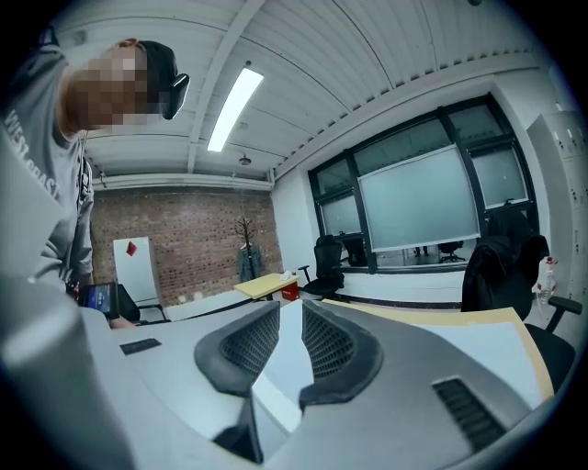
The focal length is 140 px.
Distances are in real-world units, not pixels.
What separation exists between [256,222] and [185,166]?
6.425ft

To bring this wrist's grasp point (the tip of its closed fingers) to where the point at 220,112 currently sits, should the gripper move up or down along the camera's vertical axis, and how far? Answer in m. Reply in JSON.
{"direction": "up", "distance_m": 1.287}

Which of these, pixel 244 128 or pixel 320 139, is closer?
pixel 244 128

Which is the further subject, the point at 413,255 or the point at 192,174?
the point at 192,174

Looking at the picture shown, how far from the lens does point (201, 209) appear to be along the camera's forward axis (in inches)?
97.73

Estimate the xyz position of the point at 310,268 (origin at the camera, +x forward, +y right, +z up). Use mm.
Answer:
(2802, 398, -714)

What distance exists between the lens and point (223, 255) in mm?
2661

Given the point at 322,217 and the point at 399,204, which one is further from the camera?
the point at 322,217

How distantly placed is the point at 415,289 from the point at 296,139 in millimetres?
3120

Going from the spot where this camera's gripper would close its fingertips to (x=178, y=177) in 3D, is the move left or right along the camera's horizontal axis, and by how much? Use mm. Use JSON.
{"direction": "left", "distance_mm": 1941}

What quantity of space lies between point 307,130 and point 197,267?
315.8 cm

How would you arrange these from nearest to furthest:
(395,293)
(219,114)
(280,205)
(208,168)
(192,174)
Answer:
(219,114) < (395,293) < (192,174) < (208,168) < (280,205)

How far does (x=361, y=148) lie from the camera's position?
208.2 cm

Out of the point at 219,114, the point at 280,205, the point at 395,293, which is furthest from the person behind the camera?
the point at 280,205

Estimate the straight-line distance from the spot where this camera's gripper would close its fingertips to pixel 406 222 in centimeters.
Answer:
239.7

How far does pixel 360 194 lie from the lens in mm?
2170

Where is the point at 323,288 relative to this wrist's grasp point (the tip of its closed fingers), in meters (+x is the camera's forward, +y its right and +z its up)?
(1.815, 0.476, -0.746)

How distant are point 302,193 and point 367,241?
1553 millimetres

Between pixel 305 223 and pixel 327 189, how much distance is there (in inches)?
33.93

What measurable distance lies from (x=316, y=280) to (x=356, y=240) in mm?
1012

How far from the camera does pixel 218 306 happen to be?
7.909ft

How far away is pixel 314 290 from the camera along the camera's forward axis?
194.8 cm

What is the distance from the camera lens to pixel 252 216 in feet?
10.452

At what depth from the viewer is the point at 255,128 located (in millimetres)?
1788

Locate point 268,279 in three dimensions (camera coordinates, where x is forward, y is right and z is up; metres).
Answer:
(1.750, -0.298, -0.595)

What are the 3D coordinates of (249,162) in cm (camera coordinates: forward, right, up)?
(206.6, -68.5, 117.2)

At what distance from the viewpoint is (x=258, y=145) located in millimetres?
2221
